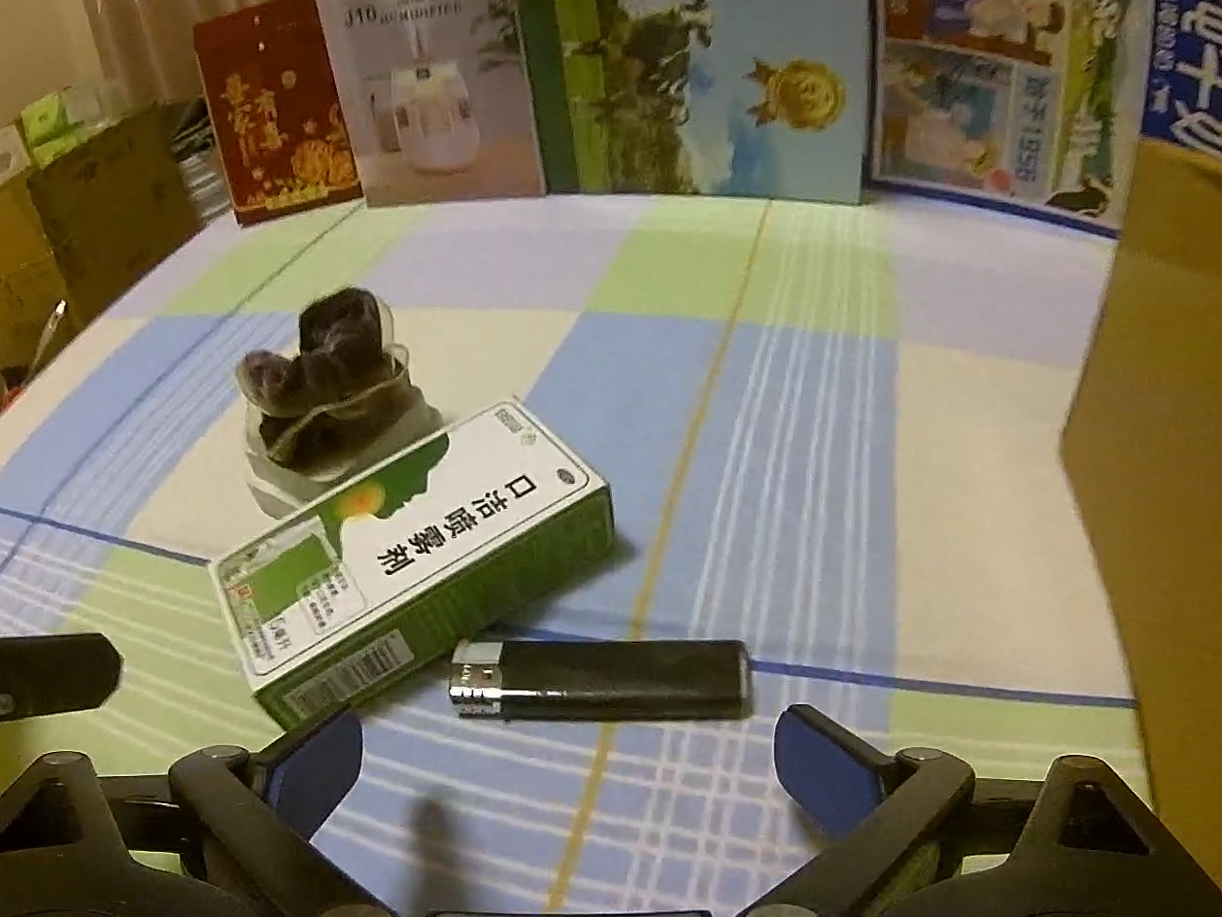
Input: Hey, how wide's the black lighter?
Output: roughly 22 mm
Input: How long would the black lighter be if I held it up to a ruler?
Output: roughly 81 mm
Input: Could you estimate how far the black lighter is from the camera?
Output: roughly 189 mm
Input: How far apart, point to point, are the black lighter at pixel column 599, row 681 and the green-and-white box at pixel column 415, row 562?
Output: roughly 58 mm
